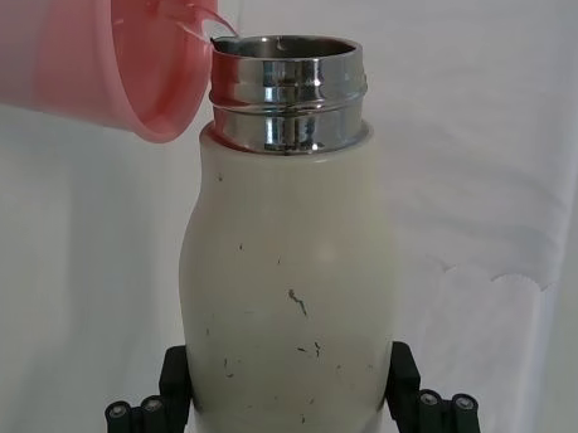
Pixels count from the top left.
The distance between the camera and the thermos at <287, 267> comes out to 124mm.
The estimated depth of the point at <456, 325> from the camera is 420mm.
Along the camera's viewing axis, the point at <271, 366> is 135mm out.
